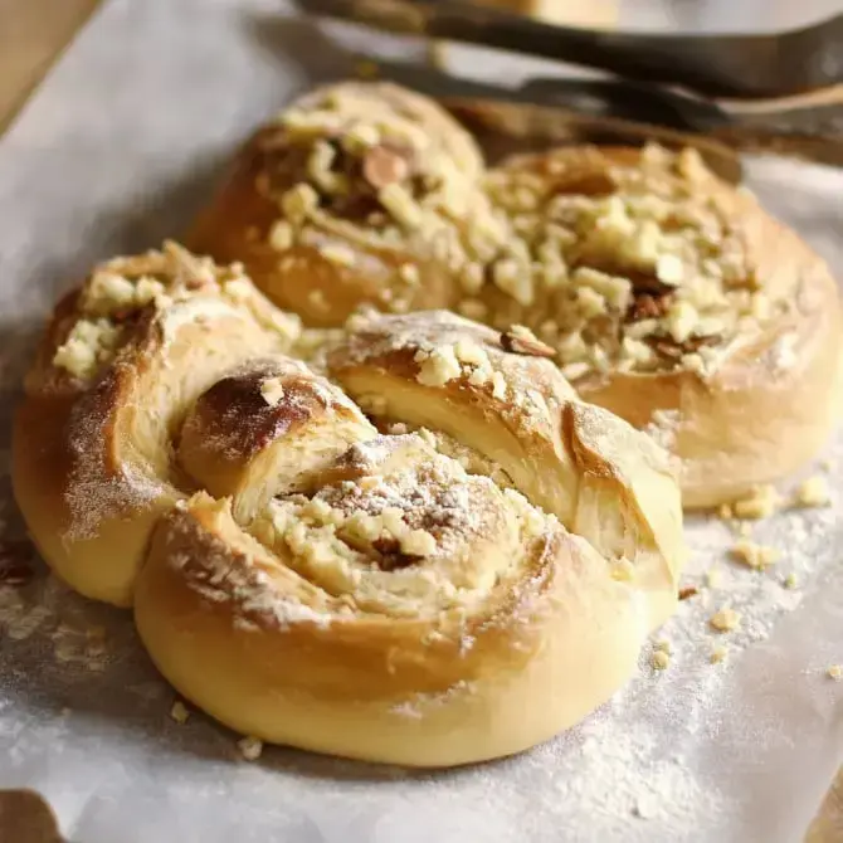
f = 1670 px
The scene depth at pixel <133, 220> is 16.1 inches.
Looking at pixel <149, 209> and the pastry bun near <345, 516>, the one further back is pixel <149, 209>.
Seen from the camera, pixel <438, 257> lies at a depth of 14.1 inches.
The distance from the camera to pixel <824, 615> is 12.7 inches.
